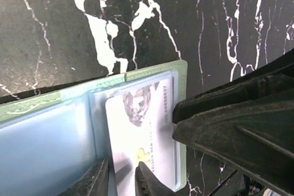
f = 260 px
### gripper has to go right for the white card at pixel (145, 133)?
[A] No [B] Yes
[B] Yes

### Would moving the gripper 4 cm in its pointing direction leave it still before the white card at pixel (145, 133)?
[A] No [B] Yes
[A] No

